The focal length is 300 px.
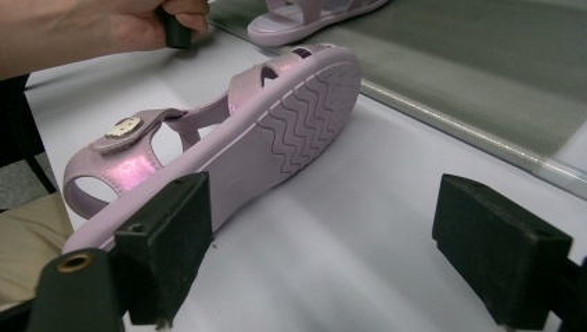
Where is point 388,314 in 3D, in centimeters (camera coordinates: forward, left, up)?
(13.0, -4.2, -6.4)

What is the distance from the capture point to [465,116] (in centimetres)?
19.3

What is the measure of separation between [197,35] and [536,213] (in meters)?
0.317

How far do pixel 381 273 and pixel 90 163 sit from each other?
143 mm

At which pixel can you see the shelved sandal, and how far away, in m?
(305, 17), 0.270 m

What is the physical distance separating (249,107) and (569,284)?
0.116 m

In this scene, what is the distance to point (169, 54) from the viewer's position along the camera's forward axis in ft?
1.088

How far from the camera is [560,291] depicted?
6.6cm

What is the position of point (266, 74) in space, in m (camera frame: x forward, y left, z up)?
(0.150, 0.013, 0.047)

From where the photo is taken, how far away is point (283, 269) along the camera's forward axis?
5.96 inches

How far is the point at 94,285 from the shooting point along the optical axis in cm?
5.2

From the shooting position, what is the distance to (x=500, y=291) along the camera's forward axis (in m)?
0.074

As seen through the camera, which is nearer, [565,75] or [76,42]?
[565,75]

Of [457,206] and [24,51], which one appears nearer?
[457,206]

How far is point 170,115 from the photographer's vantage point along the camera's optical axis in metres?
0.168

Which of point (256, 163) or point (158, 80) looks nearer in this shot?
point (256, 163)

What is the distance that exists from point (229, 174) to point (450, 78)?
0.180m

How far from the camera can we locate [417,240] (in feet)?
0.488
